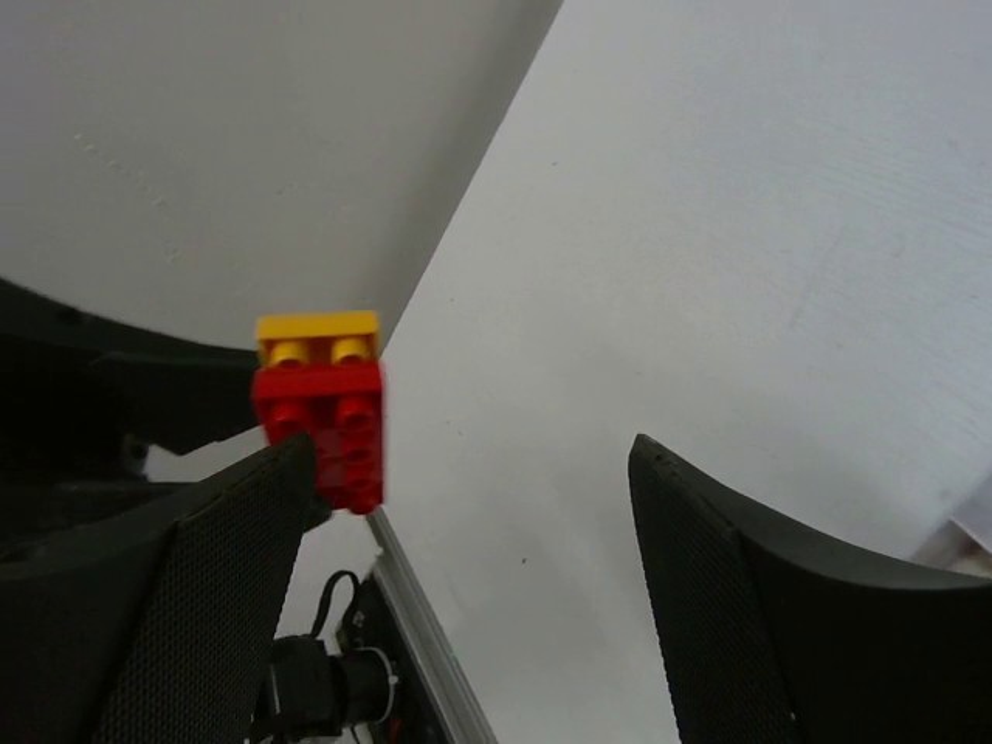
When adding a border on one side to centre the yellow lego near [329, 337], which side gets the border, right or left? left
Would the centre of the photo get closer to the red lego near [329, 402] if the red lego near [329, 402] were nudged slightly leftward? no
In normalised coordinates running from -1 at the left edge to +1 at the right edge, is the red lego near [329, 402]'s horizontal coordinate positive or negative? negative
